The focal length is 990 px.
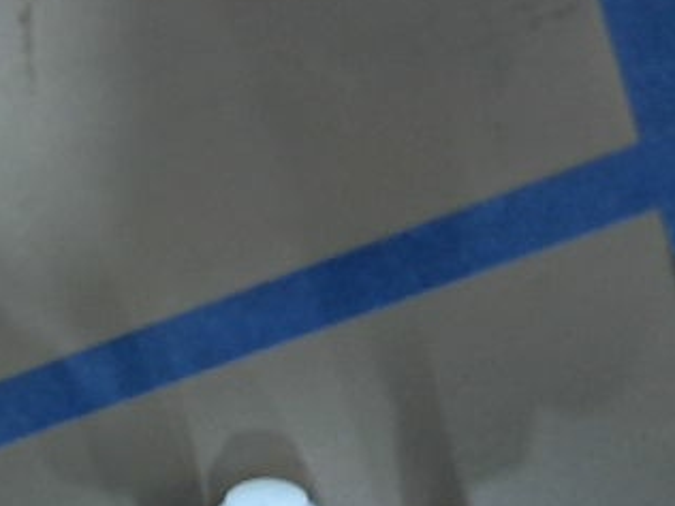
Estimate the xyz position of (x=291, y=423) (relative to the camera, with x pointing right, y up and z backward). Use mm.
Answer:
(-7, -25, -146)

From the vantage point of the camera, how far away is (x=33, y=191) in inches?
5.03

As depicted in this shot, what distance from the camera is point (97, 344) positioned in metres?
0.138

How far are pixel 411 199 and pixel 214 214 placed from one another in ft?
0.087

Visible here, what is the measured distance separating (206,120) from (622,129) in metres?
0.054

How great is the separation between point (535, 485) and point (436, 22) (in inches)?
2.86

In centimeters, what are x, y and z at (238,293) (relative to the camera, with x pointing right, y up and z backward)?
(-1.4, -0.6, -13.7)

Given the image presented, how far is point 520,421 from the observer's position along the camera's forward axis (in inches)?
5.89

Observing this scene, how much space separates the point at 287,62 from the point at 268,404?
0.165 ft

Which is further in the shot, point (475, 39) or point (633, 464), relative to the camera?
point (633, 464)

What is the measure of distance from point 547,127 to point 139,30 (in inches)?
2.13

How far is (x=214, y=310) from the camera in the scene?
0.138 meters

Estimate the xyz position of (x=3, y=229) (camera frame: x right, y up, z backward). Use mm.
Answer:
(-45, 3, -130)

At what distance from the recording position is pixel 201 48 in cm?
12.3

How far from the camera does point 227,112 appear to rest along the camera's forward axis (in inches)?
4.98

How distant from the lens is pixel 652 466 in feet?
0.509

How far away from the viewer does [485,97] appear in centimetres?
12.9

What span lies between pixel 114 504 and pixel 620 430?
0.251 ft

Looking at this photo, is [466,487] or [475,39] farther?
[466,487]

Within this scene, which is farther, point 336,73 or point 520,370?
point 520,370

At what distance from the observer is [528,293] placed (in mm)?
141
